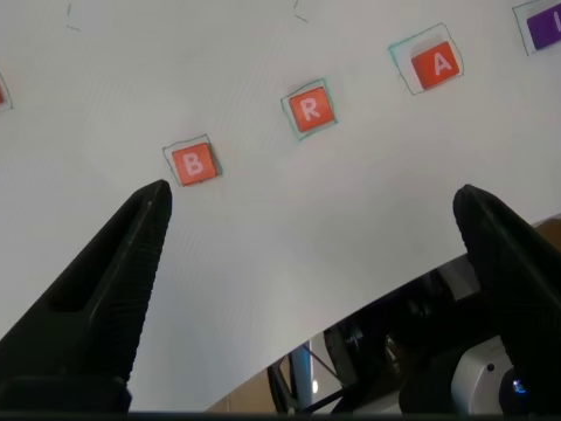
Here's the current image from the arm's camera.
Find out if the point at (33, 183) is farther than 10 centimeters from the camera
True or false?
true
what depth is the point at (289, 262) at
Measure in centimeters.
Roughly 34.4 centimeters.
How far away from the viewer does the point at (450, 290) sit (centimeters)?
Looks like 86.7 centimeters.
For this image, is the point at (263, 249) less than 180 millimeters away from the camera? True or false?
false
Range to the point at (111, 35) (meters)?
0.304 meters.
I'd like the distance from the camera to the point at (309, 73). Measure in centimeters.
32.5 centimeters or so.
